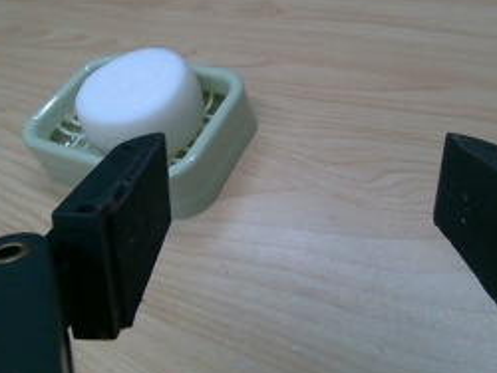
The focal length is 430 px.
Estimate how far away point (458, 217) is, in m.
0.09
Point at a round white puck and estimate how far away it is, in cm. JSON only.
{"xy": [140, 96], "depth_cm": 22.0}
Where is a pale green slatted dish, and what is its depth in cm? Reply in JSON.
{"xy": [231, 141], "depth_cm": 23.7}
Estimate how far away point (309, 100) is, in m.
0.27
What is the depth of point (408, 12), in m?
0.31
